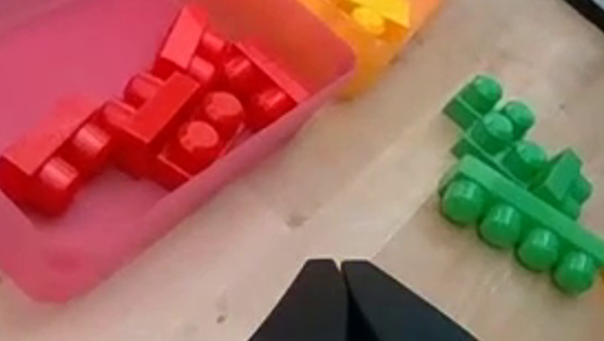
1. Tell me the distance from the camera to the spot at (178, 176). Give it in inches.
about 16 in
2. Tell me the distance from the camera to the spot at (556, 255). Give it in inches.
about 20 in
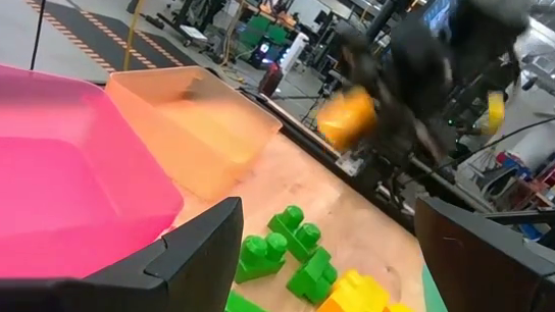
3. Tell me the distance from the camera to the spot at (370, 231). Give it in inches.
about 23 in
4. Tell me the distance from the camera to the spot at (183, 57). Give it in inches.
about 147 in
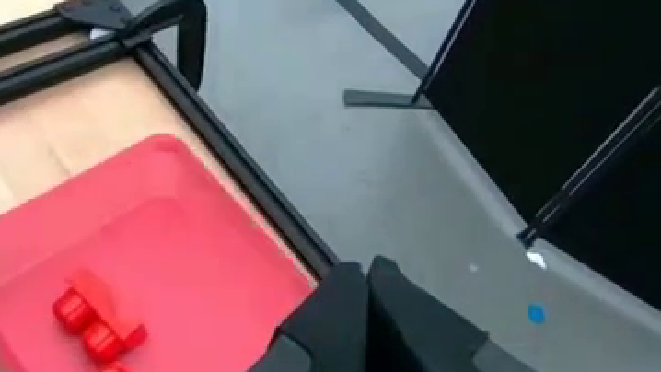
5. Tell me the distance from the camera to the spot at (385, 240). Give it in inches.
about 66 in
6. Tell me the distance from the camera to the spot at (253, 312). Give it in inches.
about 19 in
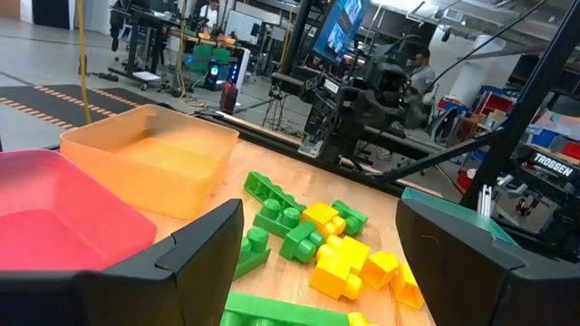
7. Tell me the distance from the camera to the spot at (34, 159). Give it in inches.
about 12 in
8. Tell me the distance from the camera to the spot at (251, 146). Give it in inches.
about 29 in
